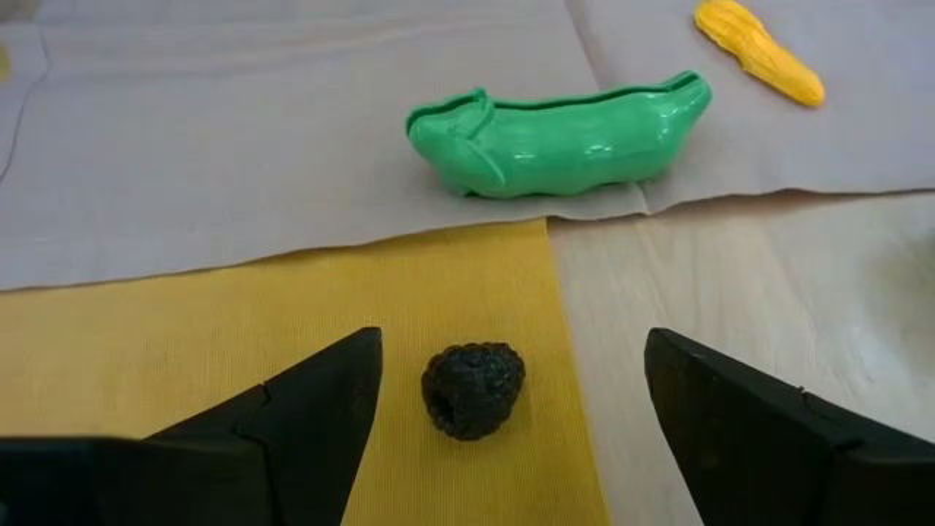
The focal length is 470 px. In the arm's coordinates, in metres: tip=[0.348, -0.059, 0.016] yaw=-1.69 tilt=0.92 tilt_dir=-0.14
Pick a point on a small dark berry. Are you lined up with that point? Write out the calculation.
Small dark berry: pixel (474, 387)
Where the gripper would land if lowered vertically: (512, 366)
Gap right in the picture ≈ -0.009 m
Gap up in the picture ≈ -0.006 m
Picture right, in the arm's axes = (cos(yaw), sin(yaw)) = (cos(-1.69), sin(-1.69)) = (-0.119, -0.993)
Picture up, in the arm's axes = (-sin(yaw), cos(yaw)) = (0.993, -0.119)
Move = gap right × picture right + gap up × picture up = -0.009 × (-0.119, -0.993) + (-0.006) × (0.993, -0.119) = (-0.005, 0.010) m
New position = tip + move = (0.348, -0.059) + (-0.005, 0.010) = (0.343, -0.049) m
Distance to move = √((-0.005)² + 0.010²) = 0.011 m
Lined up (within 0.02 m)? 0.011 < 0.02, so yes
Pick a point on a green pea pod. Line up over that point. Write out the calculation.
Green pea pod: pixel (555, 135)
Where the gripper would land if lowered vertically: (512, 366)
Gap right in the picture ≈ 0.014 m
Gap up in the picture ≈ 0.066 m
Picture right, in the arm's axes = (cos(yaw), sin(yaw)) = (cos(-1.69), sin(-1.69)) = (-0.119, -0.993)
Picture up, in the arm's axes = (-sin(yaw), cos(yaw)) = (0.993, -0.119)
Move = gap right × picture right + gap up × picture up = 0.014 × (-0.119, -0.993) + 0.066 × (0.993, -0.119) = (0.064, -0.022) m
New position = tip + move = (0.348, -0.059) + (0.064, -0.022) = (0.412, -0.081) m
Distance to move = √(0.064² + (-0.022)²) = 0.068 m
Lined up before the move (within 0.02 m)? 0.068 ≥ 0.02, so no
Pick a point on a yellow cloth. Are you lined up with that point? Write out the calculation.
Yellow cloth: pixel (174, 364)
Where the gripper would land if lowered vertically: (512, 366)
Gap right in the picture ≈ -0.091 m
Gap up in the picture ≈ 0.004 m
Picture right, in the arm's axes = (cos(yaw), sin(yaw)) = (cos(-1.69), sin(-1.69)) = (-0.119, -0.993)
Picture up, in the arm's axes = (-sin(yaw), cos(yaw)) = (0.993, -0.119)
Move = gap right × picture right + gap up × picture up = -0.091 × (-0.119, -0.993) + 0.004 × (0.993, -0.119) = (0.015, 0.090) m
New position = tip + move = (0.348, -0.059) + (0.015, 0.090) = (0.363, 0.031) m
Distance to move = √(0.015² + 0.090²) = 0.091 m
Lined up (within 0.02 m)? 0.091 ≥ 0.02, so no
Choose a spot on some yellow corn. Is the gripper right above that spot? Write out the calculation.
Yellow corn: pixel (757, 53)
Where the gripper would land if lowered vertically: (512, 366)
Gap right in the picture ≈ 0.106 m
Gap up in the picture ≈ 0.132 m
Picture right, in the arm's axes = (cos(yaw), sin(yaw)) = (cos(-1.69), sin(-1.69)) = (-0.119, -0.993)
Picture up, in the arm's axes = (-sin(yaw), cos(yaw)) = (0.993, -0.119)
Move = gap right × picture right + gap up × picture up = 0.106 × (-0.119, -0.993) + 0.132 × (0.993, -0.119) = (0.118, -0.121) m
New position = tip + move = (0.348, -0.059) + (0.118, -0.121) = (0.466, -0.180) m
Distance to move = √(0.118² + (-0.121)²) = 0.169 m
Lined up (within 0.02 m)? 0.169 ≥ 0.02, so no
